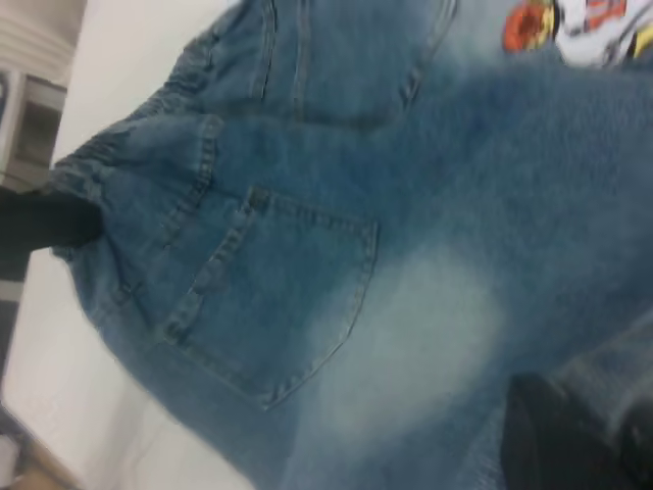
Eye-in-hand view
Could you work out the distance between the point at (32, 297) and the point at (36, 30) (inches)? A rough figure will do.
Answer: 16in.
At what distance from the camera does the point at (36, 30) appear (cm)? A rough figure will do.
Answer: 93cm.
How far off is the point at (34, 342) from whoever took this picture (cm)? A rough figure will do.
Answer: 78cm.
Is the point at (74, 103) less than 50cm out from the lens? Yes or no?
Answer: No.
